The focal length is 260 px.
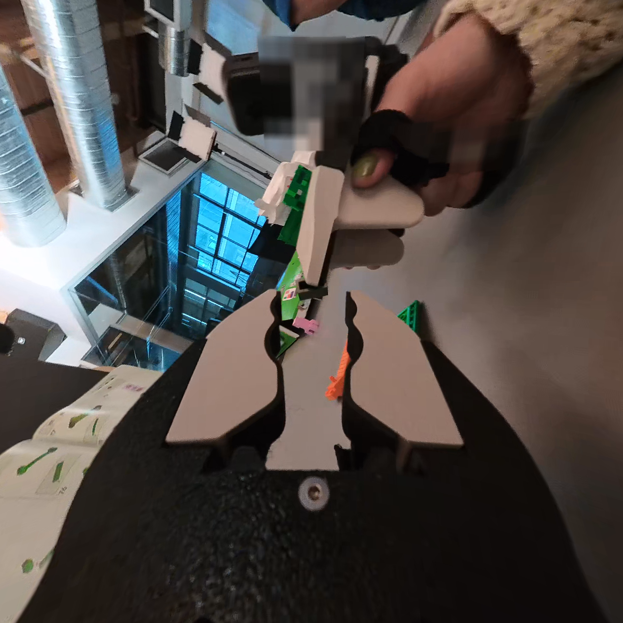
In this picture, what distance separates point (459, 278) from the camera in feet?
0.587

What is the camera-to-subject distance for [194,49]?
5.494ft

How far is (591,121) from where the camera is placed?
0.456 feet

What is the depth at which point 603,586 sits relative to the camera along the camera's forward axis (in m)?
0.071

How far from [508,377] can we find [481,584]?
0.103 meters

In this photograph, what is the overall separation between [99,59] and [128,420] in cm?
328.1

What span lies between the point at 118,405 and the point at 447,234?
1.875 feet

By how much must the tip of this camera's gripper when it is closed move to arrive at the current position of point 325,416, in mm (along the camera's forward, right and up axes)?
(125, 14, -118)

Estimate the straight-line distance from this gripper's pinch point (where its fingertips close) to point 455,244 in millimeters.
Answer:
129

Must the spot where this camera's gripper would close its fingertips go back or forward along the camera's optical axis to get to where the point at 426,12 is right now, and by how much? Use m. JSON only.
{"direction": "forward", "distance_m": 0.593}

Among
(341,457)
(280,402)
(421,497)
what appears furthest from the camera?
(341,457)

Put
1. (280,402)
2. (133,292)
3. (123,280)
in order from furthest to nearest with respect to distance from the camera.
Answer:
1. (133,292)
2. (123,280)
3. (280,402)

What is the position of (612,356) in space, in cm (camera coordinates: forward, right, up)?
(9.0, 10.4, -1.6)

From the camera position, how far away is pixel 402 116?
0.121m

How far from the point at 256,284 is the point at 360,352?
15.199 feet

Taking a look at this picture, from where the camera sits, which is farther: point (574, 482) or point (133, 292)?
point (133, 292)

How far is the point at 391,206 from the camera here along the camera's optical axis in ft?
0.429

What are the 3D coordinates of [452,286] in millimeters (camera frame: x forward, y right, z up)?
(180, 98, 17)

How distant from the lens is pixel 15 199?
2.036m

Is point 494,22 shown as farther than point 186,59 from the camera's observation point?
No

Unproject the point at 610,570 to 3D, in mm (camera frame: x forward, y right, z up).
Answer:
(71, 81, -71)

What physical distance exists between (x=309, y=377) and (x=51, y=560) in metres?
0.330

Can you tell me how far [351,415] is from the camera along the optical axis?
0.072 meters

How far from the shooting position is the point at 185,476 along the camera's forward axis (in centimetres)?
5.5

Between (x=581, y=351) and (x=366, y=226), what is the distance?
99mm

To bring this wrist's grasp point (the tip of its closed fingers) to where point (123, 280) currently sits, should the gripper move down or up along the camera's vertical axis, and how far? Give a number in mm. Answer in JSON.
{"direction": "up", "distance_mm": 493}

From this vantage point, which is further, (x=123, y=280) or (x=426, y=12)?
(x=123, y=280)
